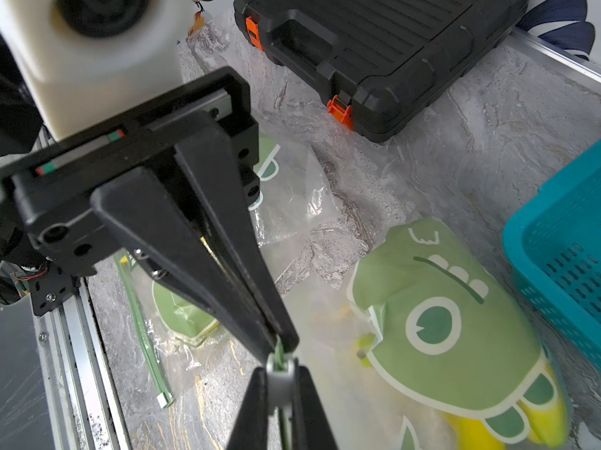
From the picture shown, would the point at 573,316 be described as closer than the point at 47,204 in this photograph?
No

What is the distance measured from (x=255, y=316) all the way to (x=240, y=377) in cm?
29.2

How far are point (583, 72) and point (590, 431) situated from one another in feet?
1.332

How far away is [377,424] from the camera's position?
0.321m

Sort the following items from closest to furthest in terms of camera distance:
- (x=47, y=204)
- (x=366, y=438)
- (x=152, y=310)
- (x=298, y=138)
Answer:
(x=47, y=204) → (x=366, y=438) → (x=152, y=310) → (x=298, y=138)

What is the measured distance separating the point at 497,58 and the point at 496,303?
374 mm

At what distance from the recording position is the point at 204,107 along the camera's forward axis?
0.121 meters

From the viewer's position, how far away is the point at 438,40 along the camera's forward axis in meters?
0.393

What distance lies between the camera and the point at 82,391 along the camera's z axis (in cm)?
39.3

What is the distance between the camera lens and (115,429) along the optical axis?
365 mm

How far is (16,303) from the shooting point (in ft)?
1.486

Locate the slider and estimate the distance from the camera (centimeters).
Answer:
(279, 381), 8.6 centimeters

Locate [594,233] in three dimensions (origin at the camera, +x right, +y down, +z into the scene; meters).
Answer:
(0.317, 0.008, 0.349)

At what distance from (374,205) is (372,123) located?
0.324ft

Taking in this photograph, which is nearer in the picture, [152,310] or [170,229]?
[170,229]

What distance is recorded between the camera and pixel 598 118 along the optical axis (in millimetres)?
399

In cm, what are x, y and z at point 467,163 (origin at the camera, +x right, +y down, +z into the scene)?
(21.5, -7.6, 40.6)

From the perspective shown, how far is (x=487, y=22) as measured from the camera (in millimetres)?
401
